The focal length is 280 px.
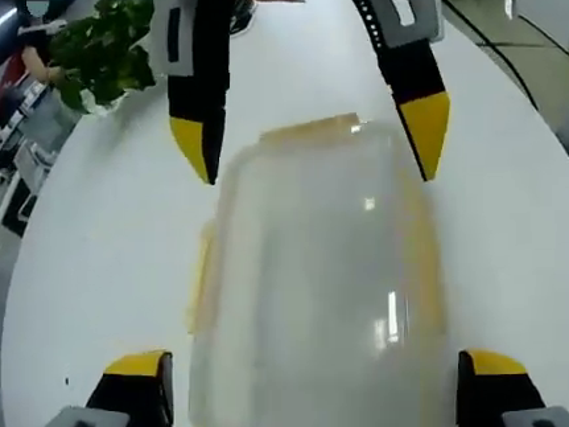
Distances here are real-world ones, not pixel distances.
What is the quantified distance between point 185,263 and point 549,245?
0.30 metres

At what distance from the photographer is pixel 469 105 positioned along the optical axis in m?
0.21

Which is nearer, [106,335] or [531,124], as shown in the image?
[531,124]

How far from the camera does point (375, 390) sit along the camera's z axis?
13.8 cm

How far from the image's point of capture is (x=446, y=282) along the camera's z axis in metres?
0.15

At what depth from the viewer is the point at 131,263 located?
0.29 meters

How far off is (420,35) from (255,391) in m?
0.22

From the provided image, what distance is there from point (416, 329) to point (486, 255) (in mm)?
69

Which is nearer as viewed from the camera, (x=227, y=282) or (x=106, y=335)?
(x=227, y=282)

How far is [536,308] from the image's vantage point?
0.11m

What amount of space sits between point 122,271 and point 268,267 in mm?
203

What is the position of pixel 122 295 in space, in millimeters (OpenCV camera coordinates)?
(-189, 89, 271)

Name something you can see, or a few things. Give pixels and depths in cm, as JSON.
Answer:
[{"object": "counter", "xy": [520, 247], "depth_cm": 13.8}, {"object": "container", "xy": [316, 313], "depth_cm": 17.7}]

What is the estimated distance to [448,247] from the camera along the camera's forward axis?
0.533ft

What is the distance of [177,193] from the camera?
0.31 metres

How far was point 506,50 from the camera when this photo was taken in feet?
4.22

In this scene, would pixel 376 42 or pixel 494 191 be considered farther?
pixel 494 191

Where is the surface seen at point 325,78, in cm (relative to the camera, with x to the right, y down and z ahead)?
(4.6, -16.7, 31.6)
